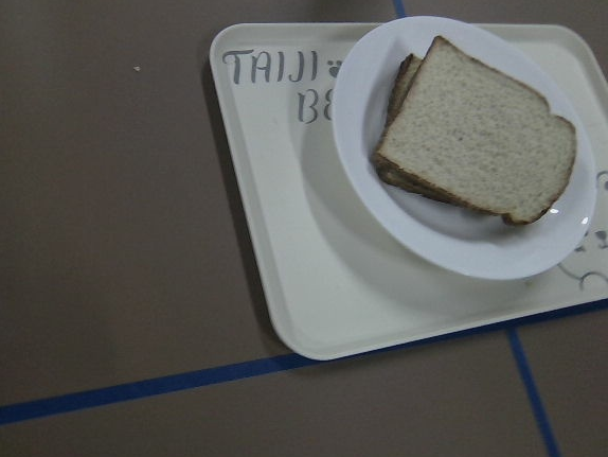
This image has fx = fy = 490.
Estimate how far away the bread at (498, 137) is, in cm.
37.9
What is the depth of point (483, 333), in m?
0.369
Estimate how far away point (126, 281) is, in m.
0.320
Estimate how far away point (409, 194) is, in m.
0.381
